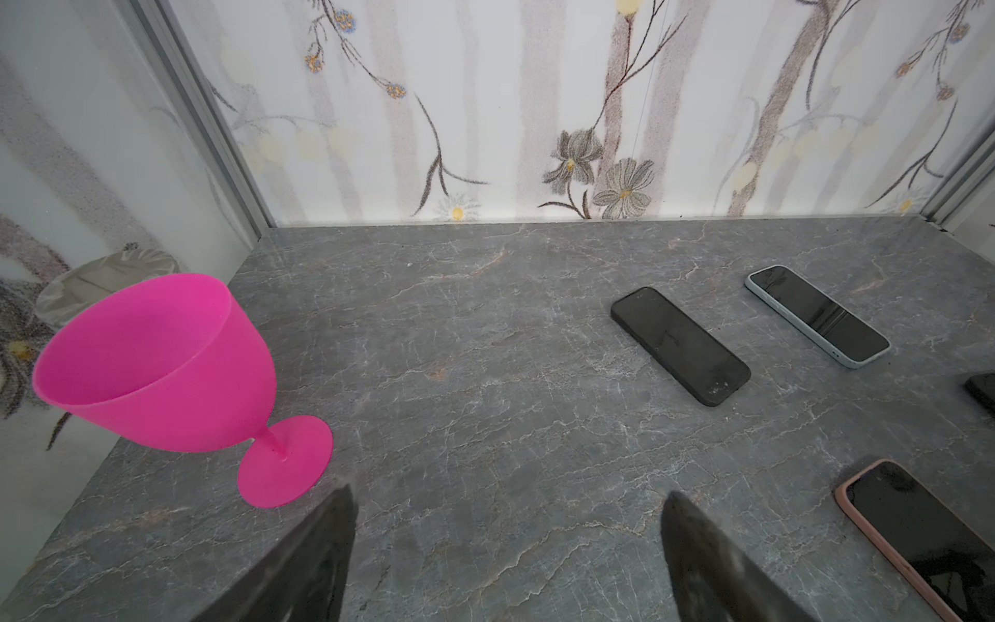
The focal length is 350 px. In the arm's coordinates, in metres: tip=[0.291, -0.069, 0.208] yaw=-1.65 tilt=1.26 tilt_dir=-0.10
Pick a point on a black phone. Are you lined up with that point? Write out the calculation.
Black phone: pixel (680, 343)
Going straight down, the gripper lands at: (494, 616)
Offset right in the picture ≈ 0.205 m
Offset up in the picture ≈ 0.217 m
Picture right, in the arm's axes = (cos(yaw), sin(yaw)) = (cos(-1.65), sin(-1.65)) = (-0.079, -0.997)
Picture up, in the arm's axes = (-sin(yaw), cos(yaw)) = (0.997, -0.079)
Move = offset right * picture right + offset up * picture up = 0.205 * (-0.079, -0.997) + 0.217 * (0.997, -0.079) = (0.200, -0.222) m
Target = tip + move = (0.291, -0.069) + (0.200, -0.222) = (0.491, -0.291) m
Length of the move = sqrt(0.200^2 + (-0.222)^2) = 0.299 m
Lined up (within 0.02 m)? 0.299 >= 0.02, so no
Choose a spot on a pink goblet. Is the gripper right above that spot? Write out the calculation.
Pink goblet: pixel (160, 361)
Going straight down, the gripper lands at: (494, 616)
Offset right in the picture ≈ -0.208 m
Offset up in the picture ≈ 0.102 m
Picture right, in the arm's axes = (cos(yaw), sin(yaw)) = (cos(-1.65), sin(-1.65)) = (-0.079, -0.997)
Picture up, in the arm's axes = (-sin(yaw), cos(yaw)) = (0.997, -0.079)
Move = offset right * picture right + offset up * picture up = -0.208 * (-0.079, -0.997) + 0.102 * (0.997, -0.079) = (0.118, 0.199) m
Target = tip + move = (0.291, -0.069) + (0.118, 0.199) = (0.409, 0.130) m
Length of the move = sqrt(0.118^2 + 0.199^2) = 0.231 m
Lined up (within 0.02 m)? 0.231 >= 0.02, so no
